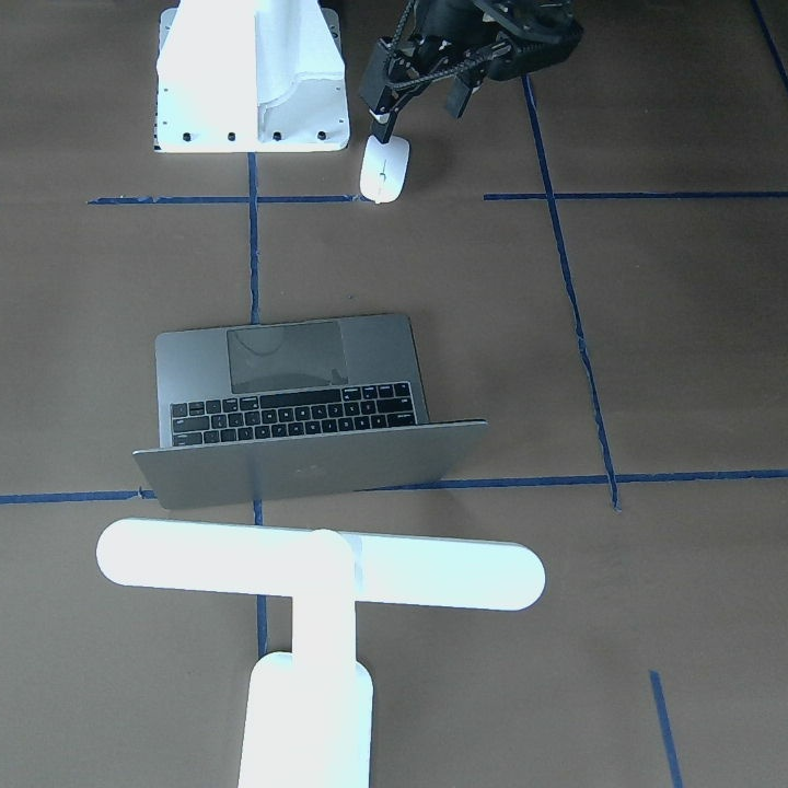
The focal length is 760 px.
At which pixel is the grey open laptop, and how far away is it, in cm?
(219, 427), 85.2 cm
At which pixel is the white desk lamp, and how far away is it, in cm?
(308, 719), 42.3 cm
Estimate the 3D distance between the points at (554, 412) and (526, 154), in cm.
39.7
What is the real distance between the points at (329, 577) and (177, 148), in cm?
73.7
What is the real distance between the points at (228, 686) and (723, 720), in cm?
49.8
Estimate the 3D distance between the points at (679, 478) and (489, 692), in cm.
33.2
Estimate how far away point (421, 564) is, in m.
0.465
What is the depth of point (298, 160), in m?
1.024
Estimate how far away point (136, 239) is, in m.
0.964
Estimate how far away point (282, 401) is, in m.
0.875
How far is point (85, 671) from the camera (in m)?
0.750
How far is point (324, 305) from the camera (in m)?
0.936
